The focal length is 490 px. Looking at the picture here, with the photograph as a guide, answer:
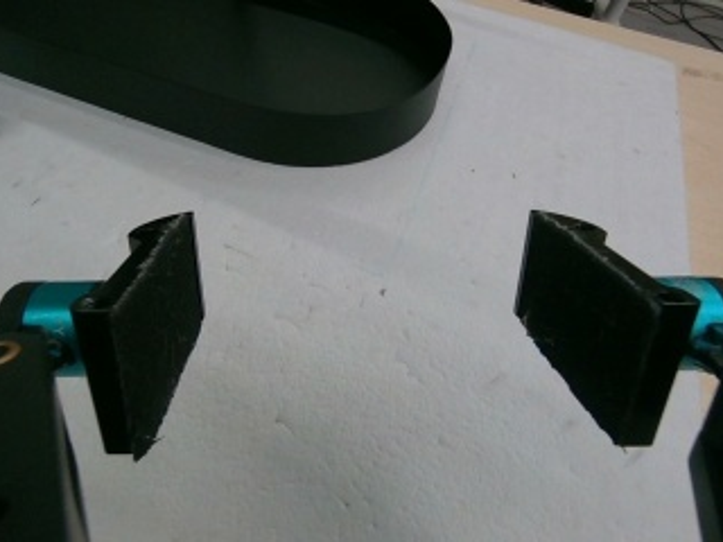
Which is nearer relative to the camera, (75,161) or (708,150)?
(75,161)

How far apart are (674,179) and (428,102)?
0.435 feet

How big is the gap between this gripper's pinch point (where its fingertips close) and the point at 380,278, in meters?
0.08

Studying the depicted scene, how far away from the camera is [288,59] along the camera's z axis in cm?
28.0

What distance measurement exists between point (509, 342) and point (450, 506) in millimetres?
65

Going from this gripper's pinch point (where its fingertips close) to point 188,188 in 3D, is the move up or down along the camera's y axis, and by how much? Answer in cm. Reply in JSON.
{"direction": "up", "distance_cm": 4.3}

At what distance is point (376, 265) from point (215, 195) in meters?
0.08

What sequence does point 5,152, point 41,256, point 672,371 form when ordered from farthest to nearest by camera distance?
point 5,152
point 41,256
point 672,371

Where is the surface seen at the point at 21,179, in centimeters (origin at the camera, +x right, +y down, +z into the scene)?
(-14.8, -4.0, 20.1)

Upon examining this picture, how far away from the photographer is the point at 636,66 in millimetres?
328

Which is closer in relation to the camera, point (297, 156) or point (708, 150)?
point (297, 156)

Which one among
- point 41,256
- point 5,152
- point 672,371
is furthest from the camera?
point 5,152

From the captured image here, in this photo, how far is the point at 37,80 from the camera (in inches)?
9.24

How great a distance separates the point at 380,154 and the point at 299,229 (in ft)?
0.20

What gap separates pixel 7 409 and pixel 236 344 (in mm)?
114

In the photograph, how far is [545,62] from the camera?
0.32 metres

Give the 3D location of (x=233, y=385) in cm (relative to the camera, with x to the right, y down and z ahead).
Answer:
(-4.3, 3.8, 16.1)

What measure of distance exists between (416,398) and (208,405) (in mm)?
69

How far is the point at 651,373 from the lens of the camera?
7.8cm

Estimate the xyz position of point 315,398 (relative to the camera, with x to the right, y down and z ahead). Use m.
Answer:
(-0.016, 0.042, 0.163)

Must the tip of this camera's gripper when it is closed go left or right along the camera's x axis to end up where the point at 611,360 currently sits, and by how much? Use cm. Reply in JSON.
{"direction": "right", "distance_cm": 4.2}

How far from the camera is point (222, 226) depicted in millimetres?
201

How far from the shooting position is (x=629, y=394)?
8.1cm

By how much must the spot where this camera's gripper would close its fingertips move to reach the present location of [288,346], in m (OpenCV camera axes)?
(-0.025, 0.020, 0.060)

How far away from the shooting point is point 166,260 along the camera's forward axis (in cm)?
9.1

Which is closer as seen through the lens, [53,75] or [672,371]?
[672,371]

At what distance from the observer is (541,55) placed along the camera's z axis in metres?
0.32
